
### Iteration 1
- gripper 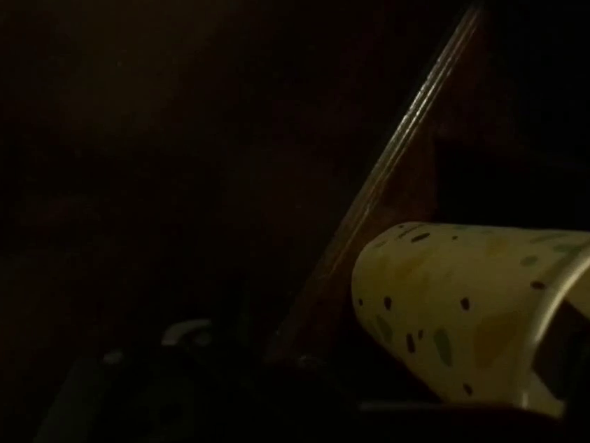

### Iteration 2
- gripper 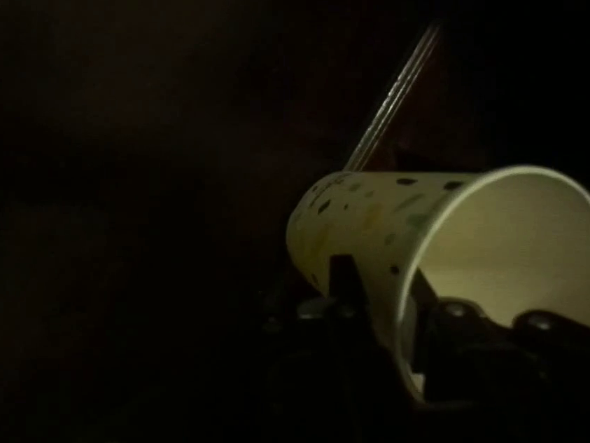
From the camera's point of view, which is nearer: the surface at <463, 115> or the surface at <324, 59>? The surface at <324, 59>
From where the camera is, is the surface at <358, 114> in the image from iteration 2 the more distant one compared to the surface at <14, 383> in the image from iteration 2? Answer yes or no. Yes
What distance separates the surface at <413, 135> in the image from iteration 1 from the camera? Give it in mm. 236 millimeters
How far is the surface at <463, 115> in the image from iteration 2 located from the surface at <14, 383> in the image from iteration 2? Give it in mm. 249 millimeters
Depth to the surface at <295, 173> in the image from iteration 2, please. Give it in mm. 240 millimeters
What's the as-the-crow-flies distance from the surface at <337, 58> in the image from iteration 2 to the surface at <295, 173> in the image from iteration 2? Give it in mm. 56 millimeters
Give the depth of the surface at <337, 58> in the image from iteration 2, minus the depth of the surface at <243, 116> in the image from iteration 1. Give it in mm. 44 millimeters
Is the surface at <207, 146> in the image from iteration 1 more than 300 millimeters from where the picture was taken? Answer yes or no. No
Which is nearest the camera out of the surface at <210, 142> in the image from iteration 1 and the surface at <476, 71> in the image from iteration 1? The surface at <210, 142> in the image from iteration 1
